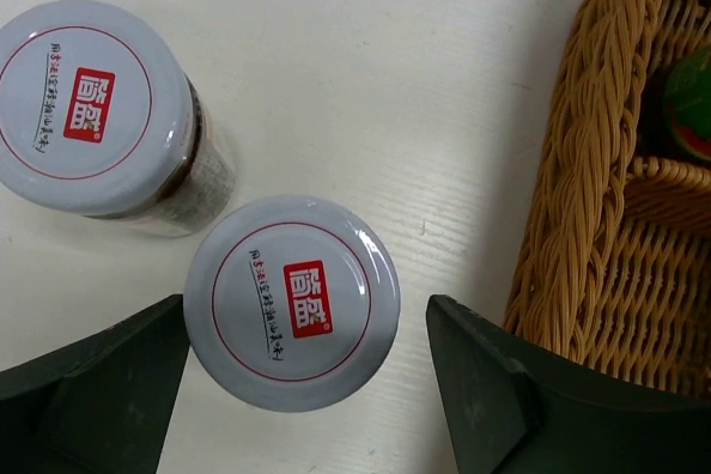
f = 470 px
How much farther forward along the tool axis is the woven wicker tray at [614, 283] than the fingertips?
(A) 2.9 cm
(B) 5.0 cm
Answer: B
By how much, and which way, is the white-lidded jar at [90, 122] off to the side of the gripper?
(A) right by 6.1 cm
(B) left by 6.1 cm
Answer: B
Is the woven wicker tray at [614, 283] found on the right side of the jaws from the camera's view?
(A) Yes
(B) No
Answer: A
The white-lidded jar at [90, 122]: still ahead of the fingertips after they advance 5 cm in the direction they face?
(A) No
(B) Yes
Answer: A
